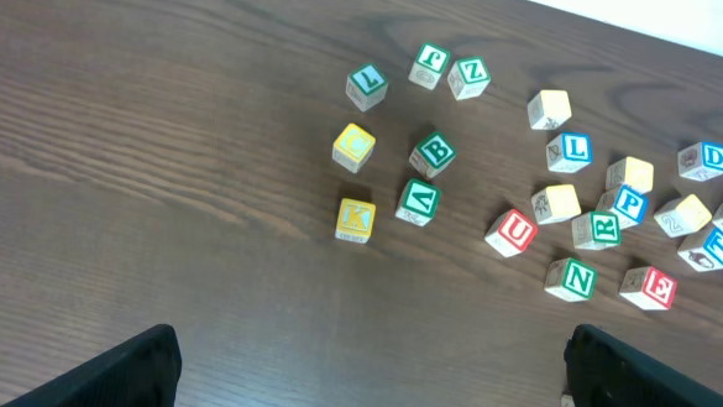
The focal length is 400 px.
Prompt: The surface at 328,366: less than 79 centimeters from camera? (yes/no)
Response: Yes.

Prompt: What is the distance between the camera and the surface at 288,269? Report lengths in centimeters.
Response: 36.1 centimeters.

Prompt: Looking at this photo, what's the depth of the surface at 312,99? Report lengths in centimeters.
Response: 41.2 centimeters.

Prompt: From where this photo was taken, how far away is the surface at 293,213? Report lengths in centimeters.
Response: 37.6 centimeters.

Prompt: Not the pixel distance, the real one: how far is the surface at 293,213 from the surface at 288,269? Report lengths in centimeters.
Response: 5.2 centimeters.

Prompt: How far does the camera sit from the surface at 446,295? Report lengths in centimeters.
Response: 36.9 centimeters.

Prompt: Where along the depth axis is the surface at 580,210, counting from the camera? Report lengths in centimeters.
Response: 40.9 centimeters.

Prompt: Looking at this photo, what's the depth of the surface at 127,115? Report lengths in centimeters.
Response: 38.7 centimeters.

